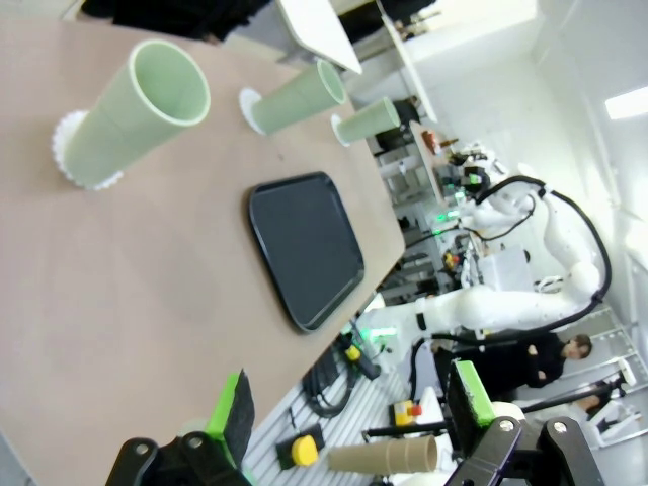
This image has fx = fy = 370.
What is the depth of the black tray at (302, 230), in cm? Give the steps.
Real span ≈ 26.1 cm
Edges: (283, 181), (333, 310)
Apparent span = sqrt((333 - 283)^2 + (310 - 181)^2) = 138 px
Distance from the camera = focal length * real span / apparent span = 370 * 26.1 / 138 = 70.0 cm
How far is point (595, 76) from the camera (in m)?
2.69
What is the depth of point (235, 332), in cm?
47.3
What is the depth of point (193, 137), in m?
0.50
